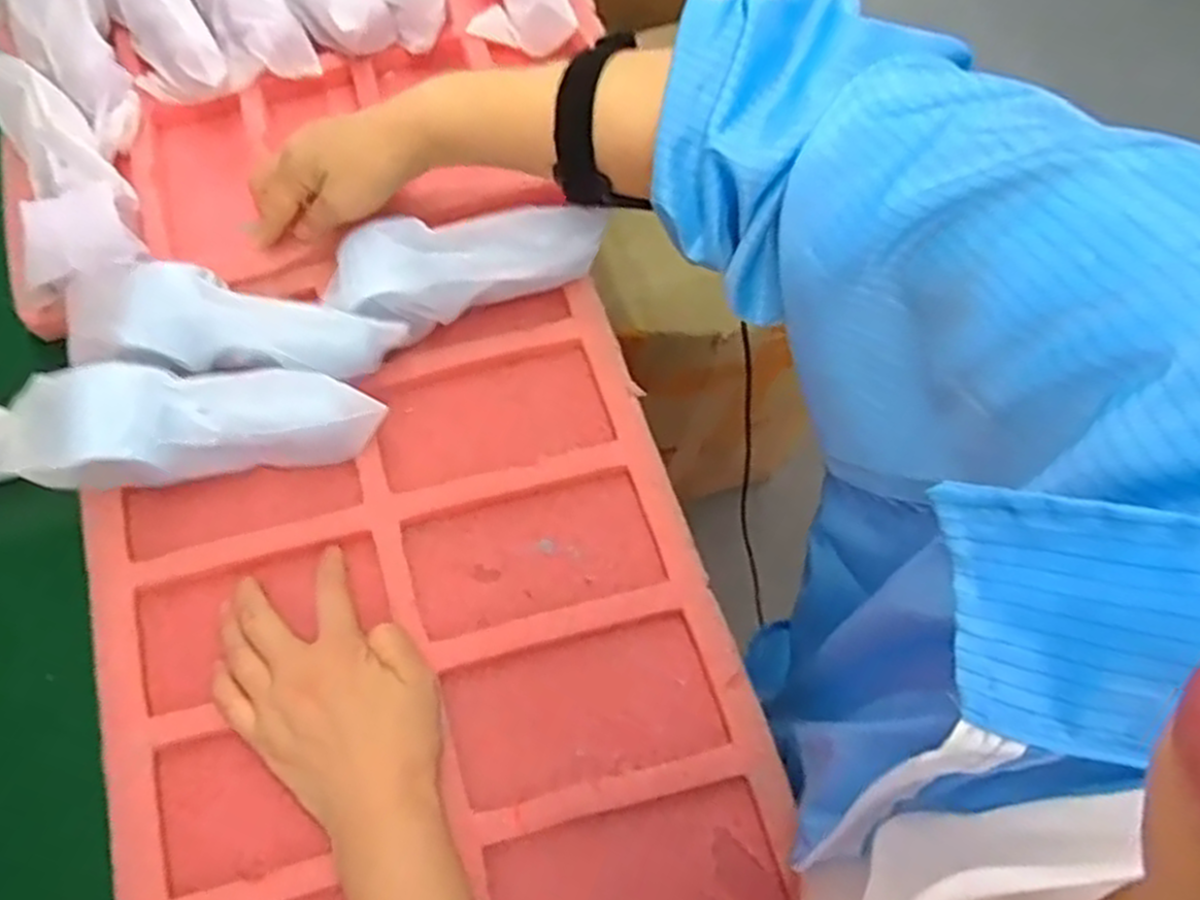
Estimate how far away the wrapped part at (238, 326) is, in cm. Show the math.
Edge pixels: (66, 307), (410, 335)
Actual size ~ 20.5 cm
Size in pixels = sqrt((410 - 66)**2 + (335 - 307)**2) = 345 px
Focal length ~ 820 px
Distance = focal length * actual size / size in pixels = 820 * 20.5 / 345 = 48.7 cm
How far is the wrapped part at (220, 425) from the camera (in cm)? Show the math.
Edge pixels: (11, 414), (386, 414)
Actual size ~ 21.3 cm
Size in pixels = 386 - 11 = 375 px
Distance = focal length * actual size / size in pixels = 820 * 21.3 / 375 = 46.6 cm
